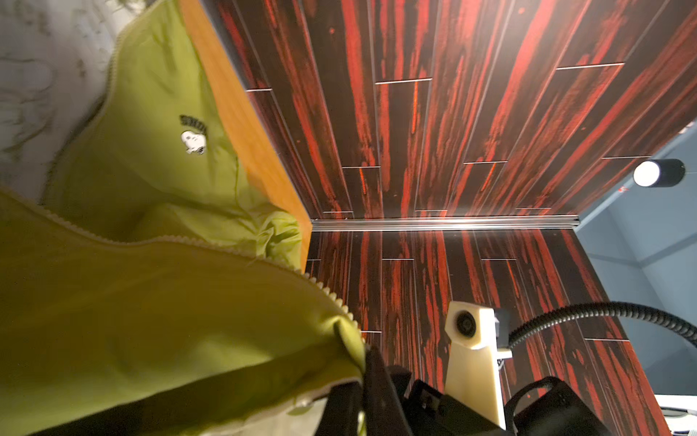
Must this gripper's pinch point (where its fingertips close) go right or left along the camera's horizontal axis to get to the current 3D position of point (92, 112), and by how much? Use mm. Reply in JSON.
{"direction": "left", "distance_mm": 224}

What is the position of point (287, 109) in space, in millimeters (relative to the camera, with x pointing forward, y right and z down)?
(561, -166, -242)

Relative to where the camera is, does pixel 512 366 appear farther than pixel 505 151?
Yes

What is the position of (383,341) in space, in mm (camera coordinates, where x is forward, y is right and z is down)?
(735, 72, 333)

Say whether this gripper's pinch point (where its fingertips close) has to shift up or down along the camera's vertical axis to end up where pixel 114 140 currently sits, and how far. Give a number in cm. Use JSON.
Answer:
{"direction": "up", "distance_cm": 12.3}

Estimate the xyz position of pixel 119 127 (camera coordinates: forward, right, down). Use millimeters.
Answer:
(232, -228, -85)

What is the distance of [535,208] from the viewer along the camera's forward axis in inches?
32.15

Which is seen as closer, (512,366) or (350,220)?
(512,366)

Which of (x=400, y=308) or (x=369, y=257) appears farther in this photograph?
(x=369, y=257)

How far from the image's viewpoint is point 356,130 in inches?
23.41

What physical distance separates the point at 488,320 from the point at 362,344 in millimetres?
153

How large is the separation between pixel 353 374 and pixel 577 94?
666 mm

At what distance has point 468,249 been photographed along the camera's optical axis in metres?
0.857

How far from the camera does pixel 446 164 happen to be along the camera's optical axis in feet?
2.197

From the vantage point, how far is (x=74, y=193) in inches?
8.03

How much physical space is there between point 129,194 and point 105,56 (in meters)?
0.113

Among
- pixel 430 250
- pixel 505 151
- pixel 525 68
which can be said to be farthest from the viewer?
pixel 430 250

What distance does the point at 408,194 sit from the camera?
79.0 centimetres

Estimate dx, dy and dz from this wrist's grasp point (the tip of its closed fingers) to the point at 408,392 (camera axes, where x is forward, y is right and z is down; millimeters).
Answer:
(137, 47, 99)

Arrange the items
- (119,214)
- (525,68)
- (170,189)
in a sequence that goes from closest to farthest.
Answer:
(119,214)
(170,189)
(525,68)

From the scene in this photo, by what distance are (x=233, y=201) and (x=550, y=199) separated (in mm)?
897

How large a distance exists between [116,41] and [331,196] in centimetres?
62.3

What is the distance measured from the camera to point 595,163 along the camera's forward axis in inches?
25.15

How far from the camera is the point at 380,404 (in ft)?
0.220

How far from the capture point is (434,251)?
863 mm

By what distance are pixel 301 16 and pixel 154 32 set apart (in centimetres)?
24.9

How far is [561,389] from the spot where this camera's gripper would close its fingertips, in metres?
0.238
